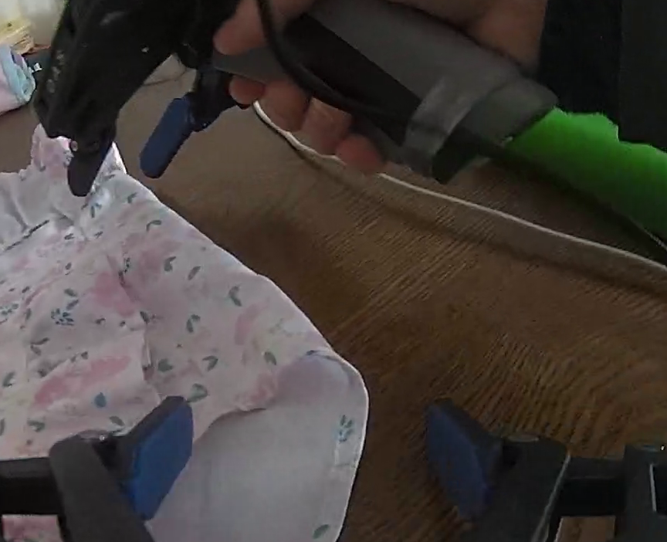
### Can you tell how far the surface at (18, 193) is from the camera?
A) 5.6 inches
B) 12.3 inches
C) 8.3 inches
B

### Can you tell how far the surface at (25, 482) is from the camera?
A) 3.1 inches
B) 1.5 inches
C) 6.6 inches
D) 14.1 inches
A

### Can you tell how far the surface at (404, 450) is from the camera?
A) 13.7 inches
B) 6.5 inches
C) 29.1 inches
B

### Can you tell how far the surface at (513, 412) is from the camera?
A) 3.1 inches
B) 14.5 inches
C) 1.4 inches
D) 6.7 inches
D

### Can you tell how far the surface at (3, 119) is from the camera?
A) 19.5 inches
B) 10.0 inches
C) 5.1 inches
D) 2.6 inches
A

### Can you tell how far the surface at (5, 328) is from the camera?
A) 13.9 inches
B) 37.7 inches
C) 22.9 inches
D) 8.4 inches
D

